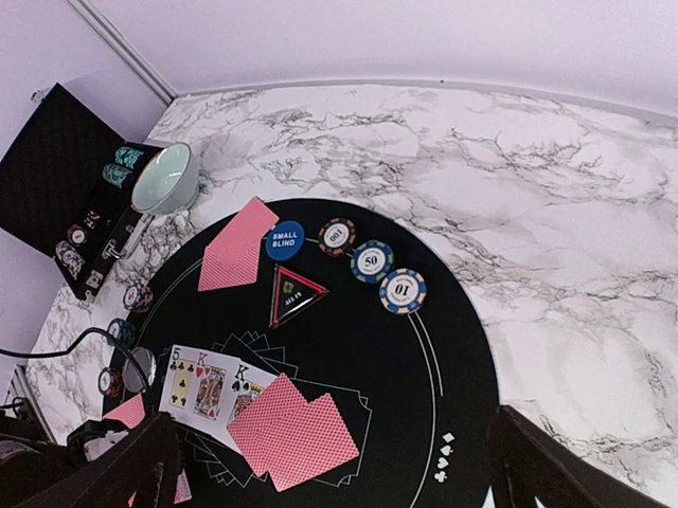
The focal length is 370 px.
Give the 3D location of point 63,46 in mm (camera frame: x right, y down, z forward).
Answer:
(-563, -433, 542)

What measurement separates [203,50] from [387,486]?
722 mm

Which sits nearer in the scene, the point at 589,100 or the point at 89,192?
the point at 589,100

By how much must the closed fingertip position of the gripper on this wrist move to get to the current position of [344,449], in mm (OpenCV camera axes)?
(11, 115, 185)

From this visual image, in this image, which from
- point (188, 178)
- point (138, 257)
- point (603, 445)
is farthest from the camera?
point (138, 257)

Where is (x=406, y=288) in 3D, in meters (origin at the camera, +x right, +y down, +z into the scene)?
(0.065, 0.031, 0.305)

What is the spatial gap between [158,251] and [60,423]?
1.138 ft

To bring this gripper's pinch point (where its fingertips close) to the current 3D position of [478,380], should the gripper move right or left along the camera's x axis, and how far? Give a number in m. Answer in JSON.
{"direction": "right", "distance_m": 0.116}

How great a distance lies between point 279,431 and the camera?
1.010ft

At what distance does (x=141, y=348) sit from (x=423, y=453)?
0.36 meters

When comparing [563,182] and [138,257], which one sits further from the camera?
[138,257]

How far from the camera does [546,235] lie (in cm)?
29.0

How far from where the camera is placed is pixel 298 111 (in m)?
0.51

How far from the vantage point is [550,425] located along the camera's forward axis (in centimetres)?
22.3

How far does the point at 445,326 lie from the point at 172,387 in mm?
309

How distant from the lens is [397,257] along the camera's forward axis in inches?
13.39

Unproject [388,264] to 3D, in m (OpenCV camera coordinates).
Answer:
(0.051, 0.011, 0.322)

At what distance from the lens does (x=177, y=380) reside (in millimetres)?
381

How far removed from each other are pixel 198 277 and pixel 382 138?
28.4 centimetres

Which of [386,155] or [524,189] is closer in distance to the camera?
[524,189]

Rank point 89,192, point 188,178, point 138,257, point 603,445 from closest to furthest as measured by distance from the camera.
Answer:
point 603,445
point 188,178
point 138,257
point 89,192

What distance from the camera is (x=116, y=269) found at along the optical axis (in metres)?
0.54

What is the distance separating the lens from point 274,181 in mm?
462

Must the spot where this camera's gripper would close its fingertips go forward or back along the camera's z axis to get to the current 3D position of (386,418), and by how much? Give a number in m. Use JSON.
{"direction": "forward", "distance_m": 0.184}

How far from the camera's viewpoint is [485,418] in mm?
246

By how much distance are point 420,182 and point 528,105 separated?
167 mm

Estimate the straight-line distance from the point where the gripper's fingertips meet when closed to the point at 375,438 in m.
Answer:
0.21
